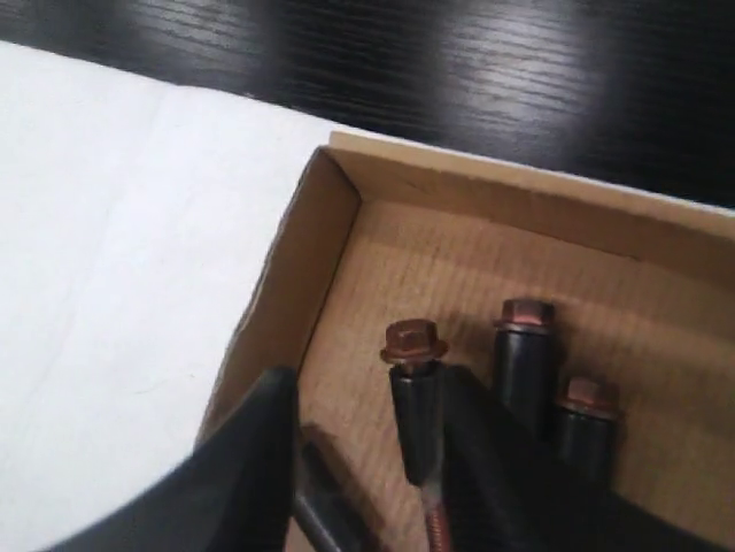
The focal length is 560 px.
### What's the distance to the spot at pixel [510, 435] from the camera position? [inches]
Maybe 3.4 inches.

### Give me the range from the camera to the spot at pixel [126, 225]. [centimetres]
25.5 centimetres from the camera.

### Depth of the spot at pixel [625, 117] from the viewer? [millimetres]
It's about 195 millimetres away.

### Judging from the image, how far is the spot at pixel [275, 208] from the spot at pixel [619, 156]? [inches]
roughly 5.2 inches

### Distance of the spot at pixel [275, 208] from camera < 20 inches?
Yep.

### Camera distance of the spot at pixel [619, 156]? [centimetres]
About 19.2 centimetres from the camera.

